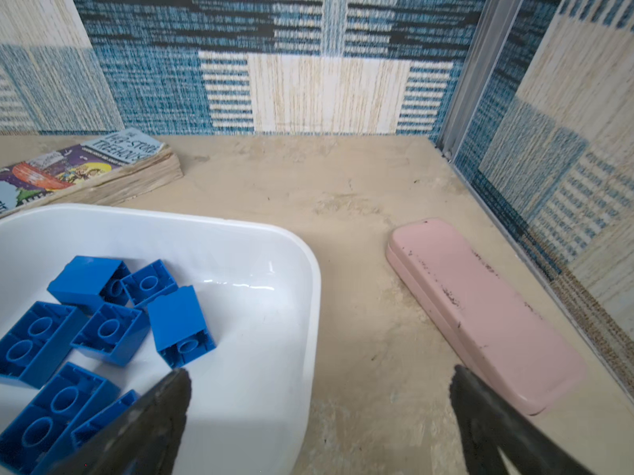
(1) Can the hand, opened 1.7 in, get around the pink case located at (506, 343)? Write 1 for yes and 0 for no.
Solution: 0
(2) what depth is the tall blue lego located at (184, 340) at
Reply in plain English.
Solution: I'd estimate 7.3 in.
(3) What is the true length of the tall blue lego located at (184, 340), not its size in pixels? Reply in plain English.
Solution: Somewhere around 1.9 in.
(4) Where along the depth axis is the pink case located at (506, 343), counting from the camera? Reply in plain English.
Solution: I'd say 7.7 in.
